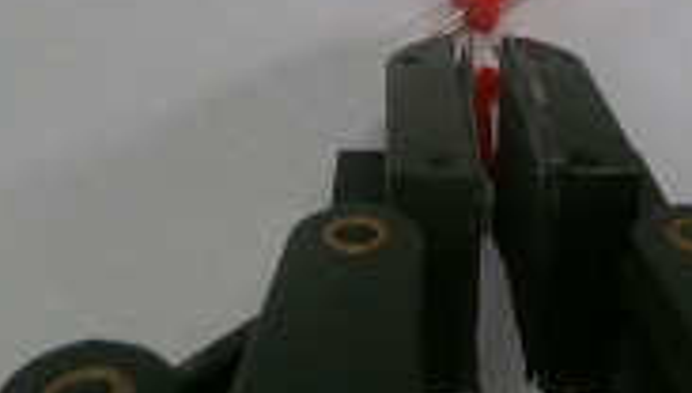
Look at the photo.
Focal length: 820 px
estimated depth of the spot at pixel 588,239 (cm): 7.6
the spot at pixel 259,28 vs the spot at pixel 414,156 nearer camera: spot at pixel 414,156
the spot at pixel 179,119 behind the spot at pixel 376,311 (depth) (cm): 4.9
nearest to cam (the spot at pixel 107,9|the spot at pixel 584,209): spot at pixel 584,209
